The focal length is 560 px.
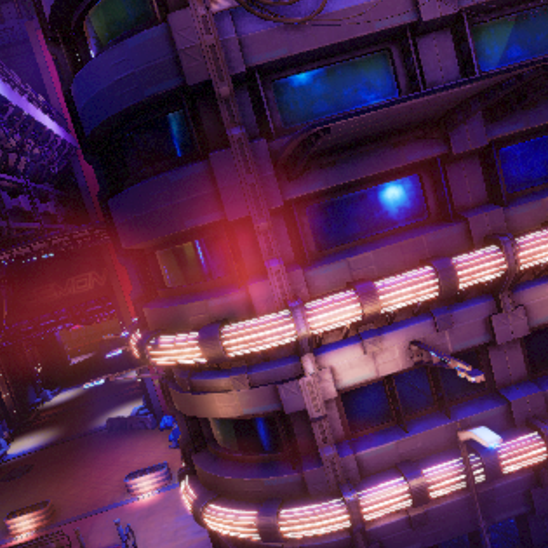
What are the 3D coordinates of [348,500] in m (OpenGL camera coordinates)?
(1.71, -5.24, -12.63)

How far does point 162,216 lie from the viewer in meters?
13.1

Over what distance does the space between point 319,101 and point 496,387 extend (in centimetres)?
845

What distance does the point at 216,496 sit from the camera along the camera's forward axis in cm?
1458

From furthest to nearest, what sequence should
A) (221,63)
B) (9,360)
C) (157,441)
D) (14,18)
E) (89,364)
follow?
(89,364) > (9,360) > (14,18) > (157,441) > (221,63)

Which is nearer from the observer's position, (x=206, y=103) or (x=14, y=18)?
(x=206, y=103)

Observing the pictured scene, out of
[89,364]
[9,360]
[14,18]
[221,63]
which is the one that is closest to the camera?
[221,63]

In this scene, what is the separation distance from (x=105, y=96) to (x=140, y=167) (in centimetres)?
188

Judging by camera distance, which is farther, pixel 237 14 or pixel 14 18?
pixel 14 18

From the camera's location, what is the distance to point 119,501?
26.9 m

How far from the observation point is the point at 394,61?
44.4 feet

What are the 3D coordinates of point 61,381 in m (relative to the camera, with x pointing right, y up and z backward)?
(-23.70, -12.09, -60.70)

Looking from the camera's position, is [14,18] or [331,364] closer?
[331,364]

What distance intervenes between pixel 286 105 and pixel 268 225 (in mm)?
3013

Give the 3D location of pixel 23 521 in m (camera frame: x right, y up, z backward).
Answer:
(-12.34, -12.17, -26.39)

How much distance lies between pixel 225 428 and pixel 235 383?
7.27 ft

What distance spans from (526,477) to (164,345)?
9798 millimetres

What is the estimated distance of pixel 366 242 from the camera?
13721 millimetres

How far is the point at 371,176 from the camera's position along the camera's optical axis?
13208mm

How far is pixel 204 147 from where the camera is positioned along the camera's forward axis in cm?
1292

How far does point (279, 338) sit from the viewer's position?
40.2ft

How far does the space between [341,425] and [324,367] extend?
1.78m

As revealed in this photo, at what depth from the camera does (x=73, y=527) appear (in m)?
25.4
